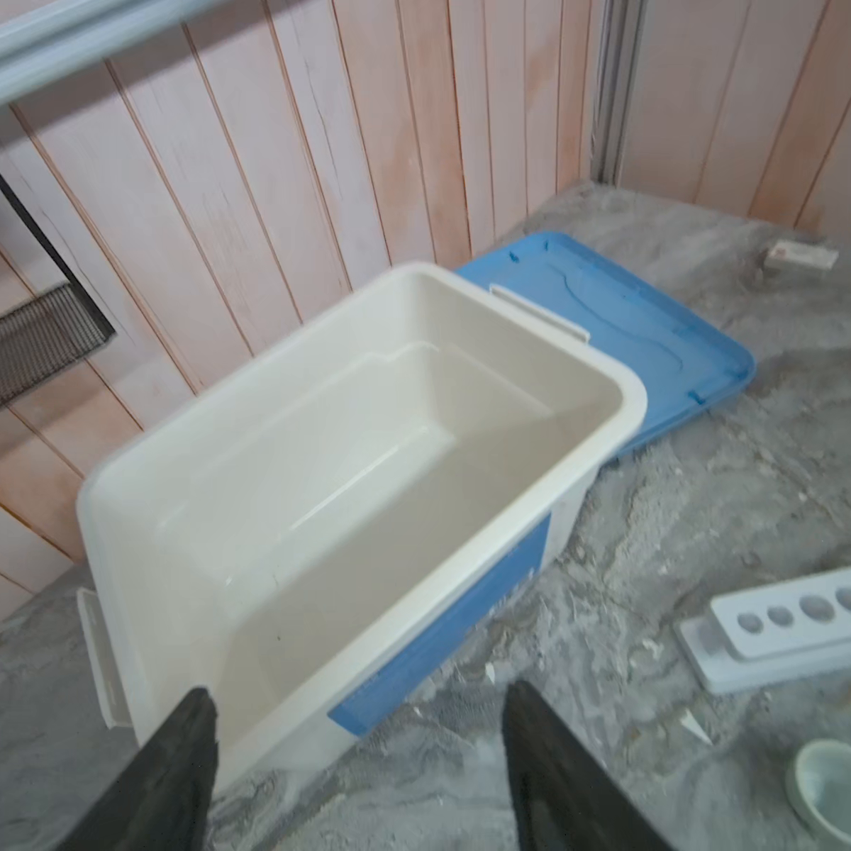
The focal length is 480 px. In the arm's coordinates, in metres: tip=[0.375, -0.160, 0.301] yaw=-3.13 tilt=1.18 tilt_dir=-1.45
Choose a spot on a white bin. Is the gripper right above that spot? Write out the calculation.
White bin: pixel (322, 521)
Going straight down, the gripper lands at: (471, 820)
Error right in the image ≈ -0.110 m
Error up in the image ≈ 0.226 m
Image right, in the arm's axes = (cos(yaw), sin(yaw)) = (cos(-3.13), sin(-3.13)) = (-1.000, -0.012)
Image up, in the arm's axes = (-sin(yaw), cos(yaw)) = (0.012, -1.000)
Move = error right × image right + error up × image up = -0.110 × (-1.000, -0.012) + 0.226 × (0.012, -1.000) = (0.113, -0.225) m
Goal = tip + move = (0.375, -0.160) + (0.113, -0.225) = (0.488, -0.385) m
Length of the move = √(0.113² + (-0.225)²) = 0.252 m
Lined up (within 0.02 m)? 0.252 ≥ 0.02, so no
